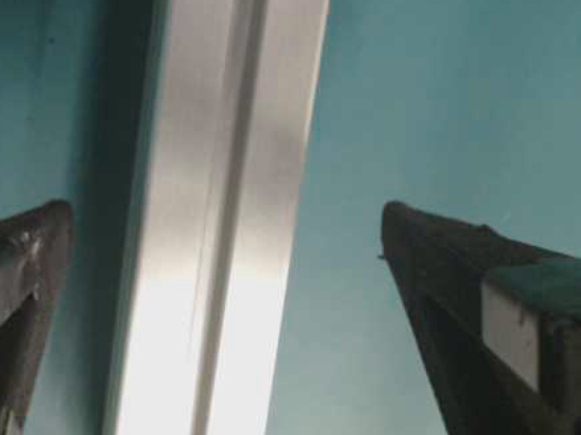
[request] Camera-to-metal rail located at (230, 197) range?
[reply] 16 centimeters
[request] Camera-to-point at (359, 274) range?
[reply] 23 centimeters
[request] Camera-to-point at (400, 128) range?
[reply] 23 centimeters
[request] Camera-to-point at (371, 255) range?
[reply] 23 centimeters
